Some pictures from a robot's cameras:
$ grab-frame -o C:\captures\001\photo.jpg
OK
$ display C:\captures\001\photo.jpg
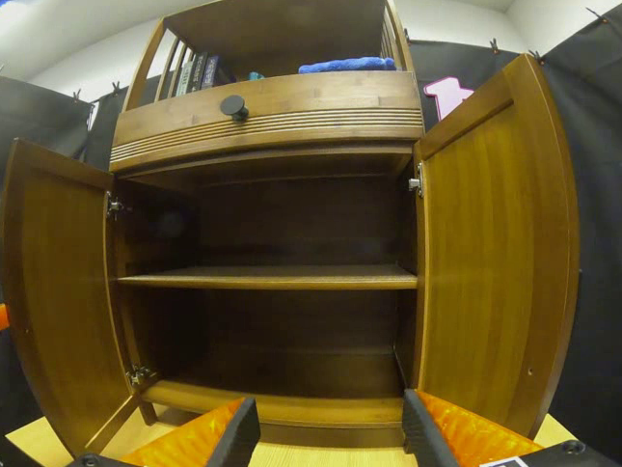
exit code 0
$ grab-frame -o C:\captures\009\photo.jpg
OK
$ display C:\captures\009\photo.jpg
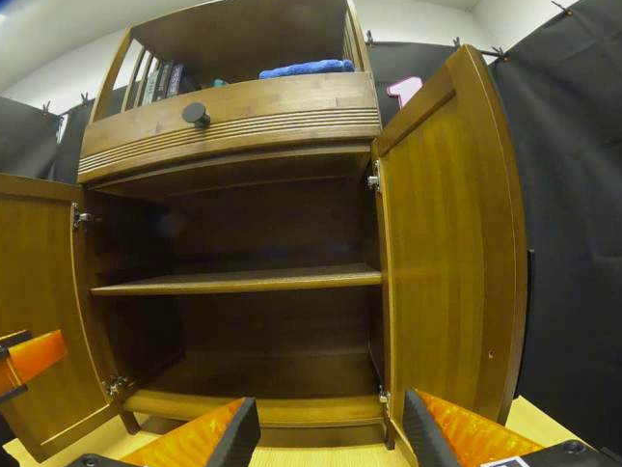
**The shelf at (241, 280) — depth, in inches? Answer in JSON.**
{"result_in": 19.0}

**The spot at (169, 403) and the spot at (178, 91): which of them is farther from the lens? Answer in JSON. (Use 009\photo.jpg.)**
{"result": "spot at (178, 91)"}

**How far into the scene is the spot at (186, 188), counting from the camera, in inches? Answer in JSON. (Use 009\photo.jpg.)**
{"result_in": 26.8}

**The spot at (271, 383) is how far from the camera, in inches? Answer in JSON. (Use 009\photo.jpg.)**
{"result_in": 24.3}

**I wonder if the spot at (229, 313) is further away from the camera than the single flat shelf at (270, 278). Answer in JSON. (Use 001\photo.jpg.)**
{"result": true}

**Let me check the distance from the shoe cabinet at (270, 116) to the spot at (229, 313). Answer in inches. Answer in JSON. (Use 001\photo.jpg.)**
{"result_in": 25.5}

